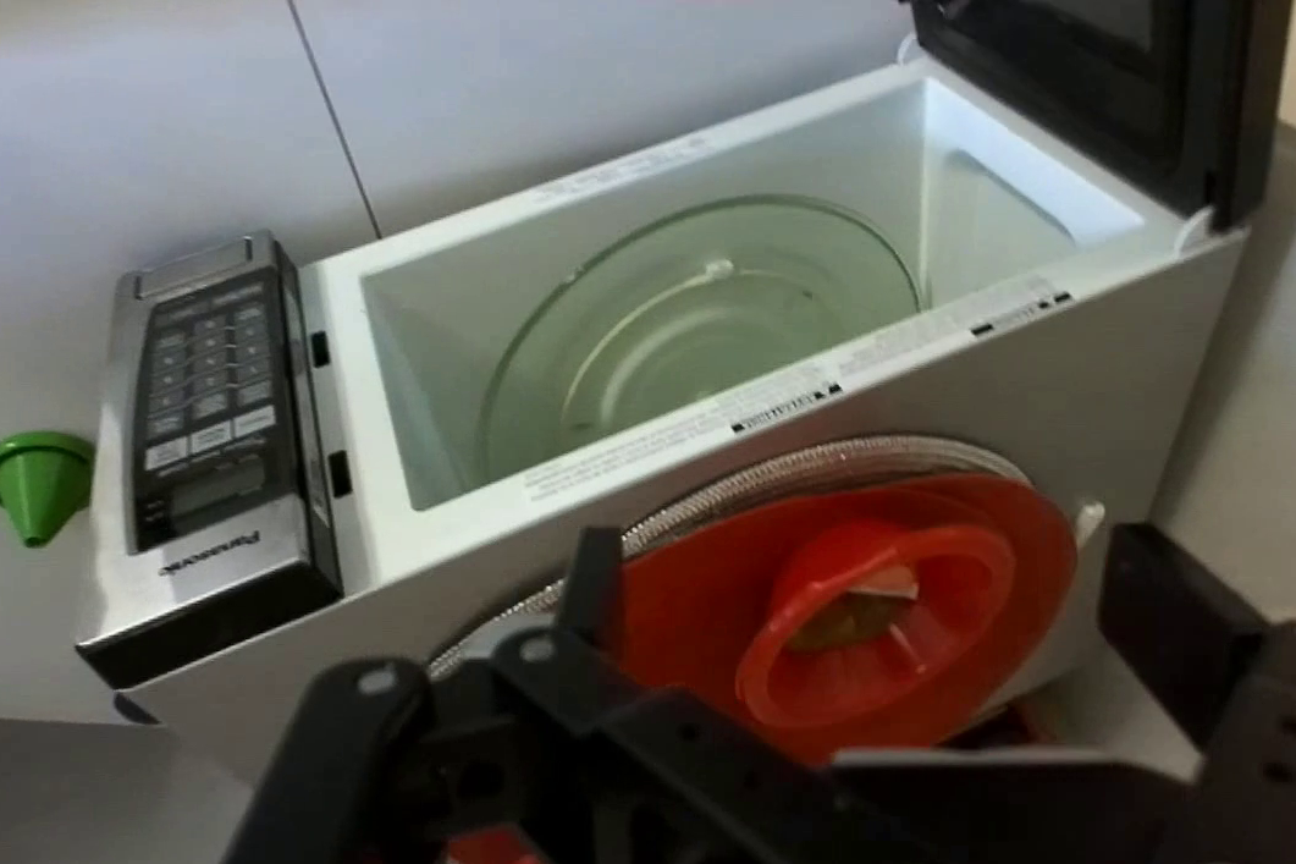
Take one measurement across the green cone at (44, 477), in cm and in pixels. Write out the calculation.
Physical span ≈ 6.2 cm
Endpoints: (13, 436), (72, 515)
Span in the image = √((72 - 13)² + (515 - 436)²) = 99 px
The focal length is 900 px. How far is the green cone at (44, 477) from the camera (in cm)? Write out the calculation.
Distance from the camera = focal length · physical span / span in the image = 900 · 6.2 / 99 = 56.4 cm
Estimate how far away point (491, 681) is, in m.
0.112
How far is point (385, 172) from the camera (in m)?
0.563
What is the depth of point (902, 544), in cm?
39.2
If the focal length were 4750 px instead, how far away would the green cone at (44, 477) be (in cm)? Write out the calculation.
Distance from the camera = focal length · physical span / span in the image = 4750 · 6.2 / 99 = 297.5 cm
